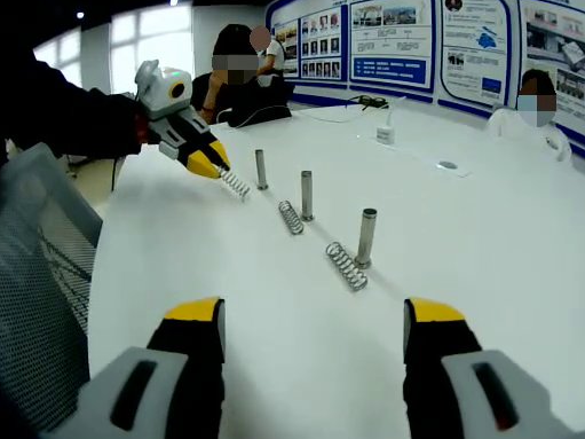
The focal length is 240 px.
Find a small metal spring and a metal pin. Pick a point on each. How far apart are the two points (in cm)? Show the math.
Small metal spring: pixel (234, 182), depth ≈ 30.6 cm
Metal pin: pixel (363, 260), depth ≈ 20.7 cm
Offset across the image ≈ 16.6 cm
Depth offset = 30.6 − 20.7 = 9.9 cm
Straight-line distance = √(offset across the image² + depth offset²) = √(16.6² + 9.9²) = 19.3 cm
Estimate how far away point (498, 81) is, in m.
1.40
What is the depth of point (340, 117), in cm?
82.9
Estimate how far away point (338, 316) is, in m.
0.16
